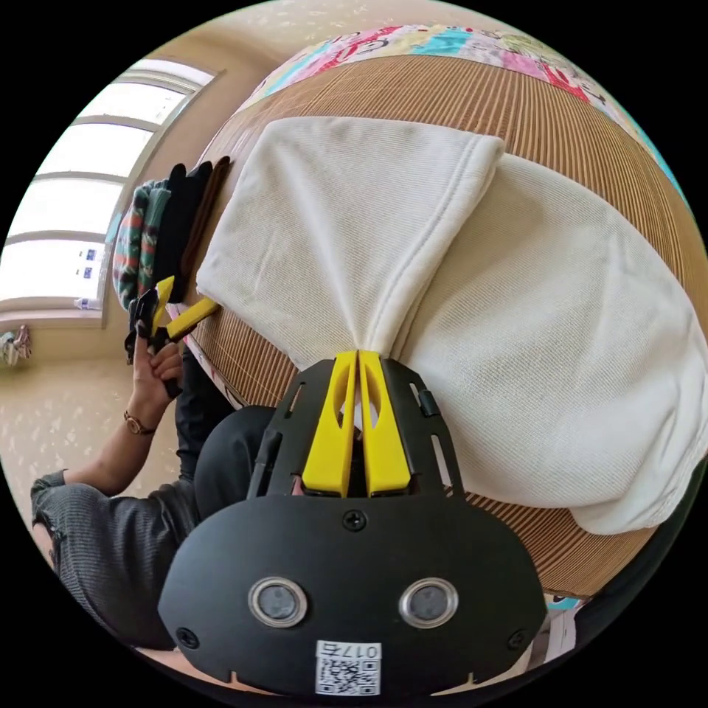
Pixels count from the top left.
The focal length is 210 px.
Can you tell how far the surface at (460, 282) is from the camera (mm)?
about 121 millimetres
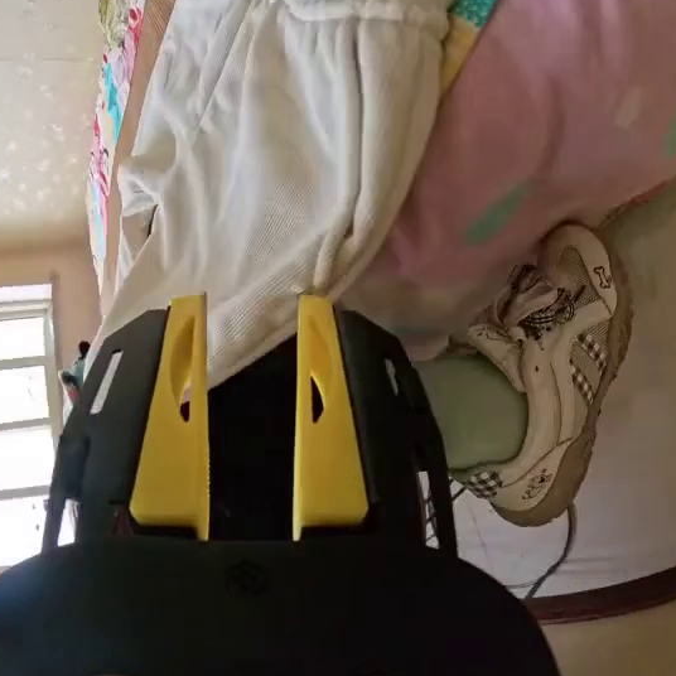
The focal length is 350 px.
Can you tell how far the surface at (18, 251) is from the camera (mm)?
about 1755 millimetres
